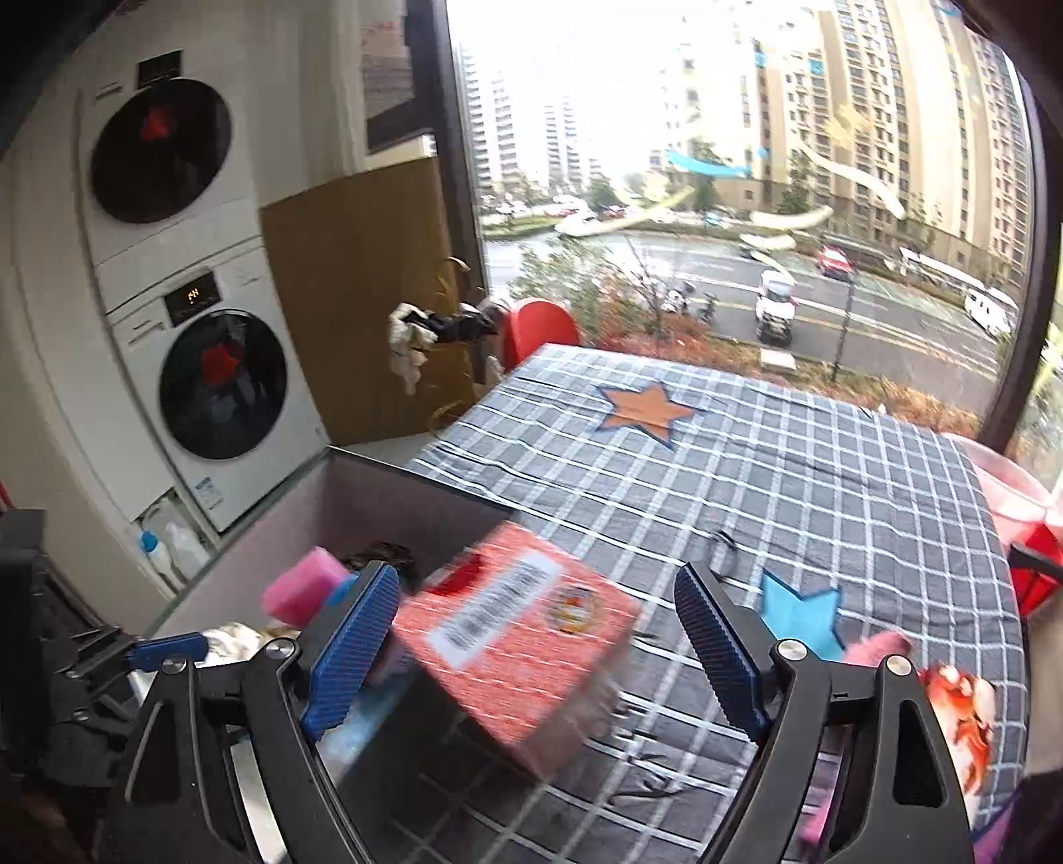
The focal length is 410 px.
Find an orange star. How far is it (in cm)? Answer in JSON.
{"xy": [647, 413], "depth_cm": 51.9}
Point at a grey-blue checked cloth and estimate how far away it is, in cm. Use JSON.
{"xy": [763, 465], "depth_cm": 41.9}
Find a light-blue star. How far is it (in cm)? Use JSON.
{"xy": [802, 611], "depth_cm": 27.3}
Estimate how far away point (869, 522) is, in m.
0.327
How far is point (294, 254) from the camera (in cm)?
104.2
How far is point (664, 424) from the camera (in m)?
0.499
